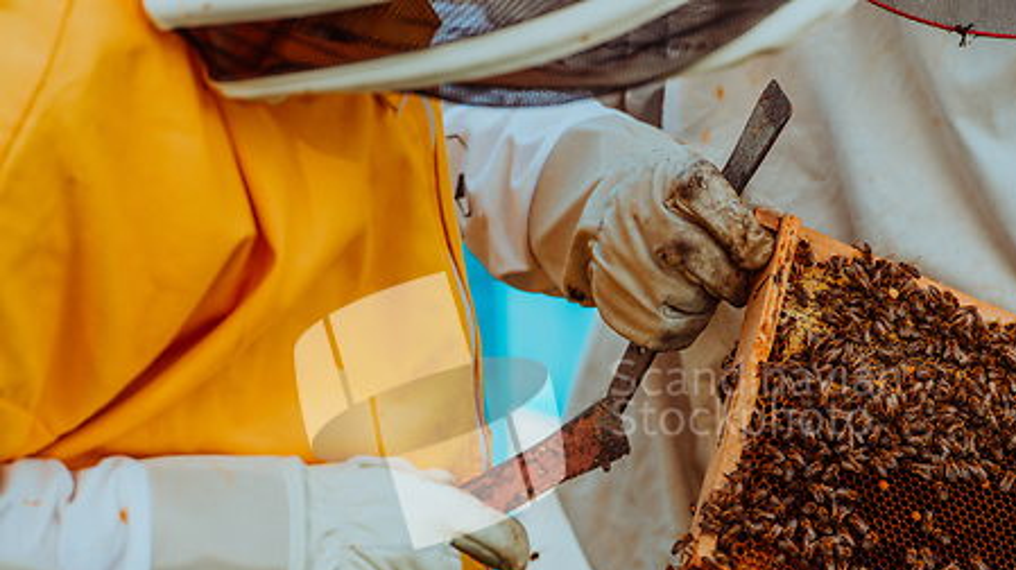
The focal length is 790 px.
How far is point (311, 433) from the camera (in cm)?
45.6
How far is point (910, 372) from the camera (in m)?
0.474
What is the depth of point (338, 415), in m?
0.466
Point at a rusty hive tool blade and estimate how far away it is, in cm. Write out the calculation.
Position in the image: (634, 363)
Endpoints: (508, 512), (788, 100)
Apparent size = √((788 − 508)² + (512 − 100)²) = 498 px
Real size ≈ 33.5 cm
Depth = focal length × real size / apparent size = 790 × 33.5 / 498 = 53.1 cm
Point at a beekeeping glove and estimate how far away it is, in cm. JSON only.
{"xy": [302, 557], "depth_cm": 41.8}
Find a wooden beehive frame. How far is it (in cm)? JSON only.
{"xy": [743, 415], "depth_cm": 45.2}
